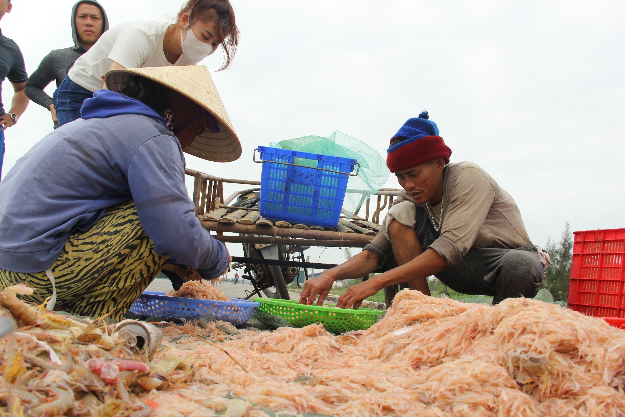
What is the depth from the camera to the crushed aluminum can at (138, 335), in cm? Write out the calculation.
Edges: (115, 327), (160, 343)
Actual size parallel to the image plane ≈ 14.5 cm
Apparent size = sqrt((160 - 115)^2 + (343 - 327)^2) = 48 px
Focal length ≈ 400 px
Distance from the camera = focal length * actual size / apparent size = 400 * 14.5 / 48 = 120.8 cm
